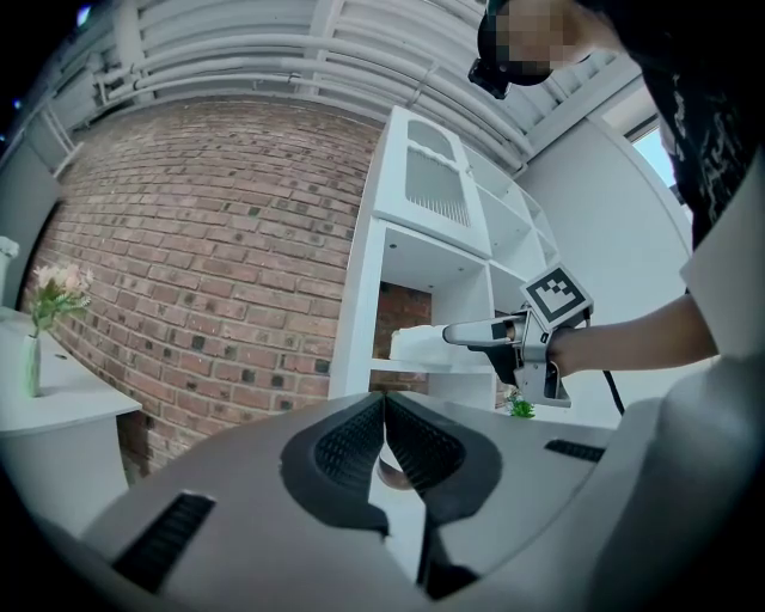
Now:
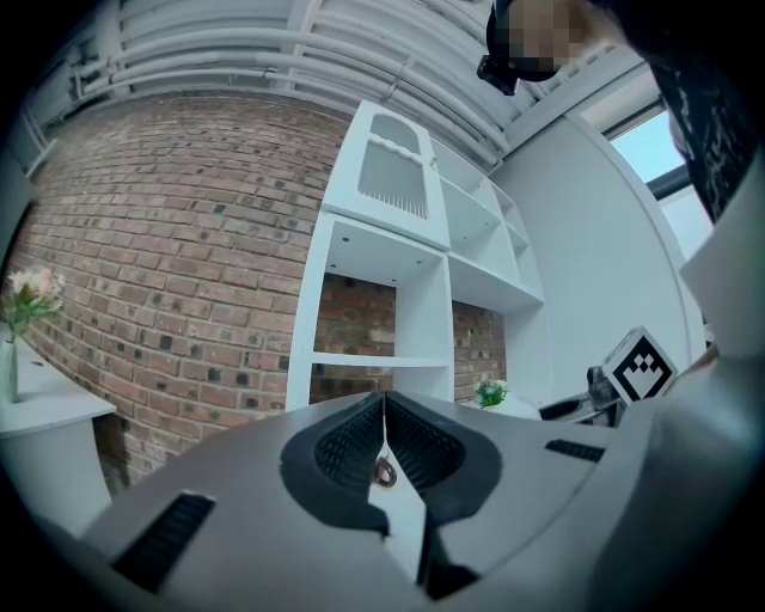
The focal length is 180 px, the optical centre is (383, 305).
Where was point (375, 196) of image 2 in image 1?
[421, 203]
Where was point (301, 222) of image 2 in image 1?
[336, 227]
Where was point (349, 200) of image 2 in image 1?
[398, 207]
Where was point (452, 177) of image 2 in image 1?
[485, 184]
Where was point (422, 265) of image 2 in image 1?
[463, 273]
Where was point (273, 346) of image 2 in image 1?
[309, 348]
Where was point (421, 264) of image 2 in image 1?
[462, 272]
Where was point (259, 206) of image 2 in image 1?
[294, 209]
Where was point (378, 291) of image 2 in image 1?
[411, 296]
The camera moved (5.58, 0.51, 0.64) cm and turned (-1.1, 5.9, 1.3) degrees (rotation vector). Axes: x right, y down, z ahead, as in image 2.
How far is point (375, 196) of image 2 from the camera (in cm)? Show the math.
Same point in image 1: (421, 203)
Lens distortion: too large to triangulate
Estimated depth ≈ 34.4 cm
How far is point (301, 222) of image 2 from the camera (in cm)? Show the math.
Same point in image 1: (336, 227)
Lens distortion: too large to triangulate
Estimated depth ≈ 58.2 cm
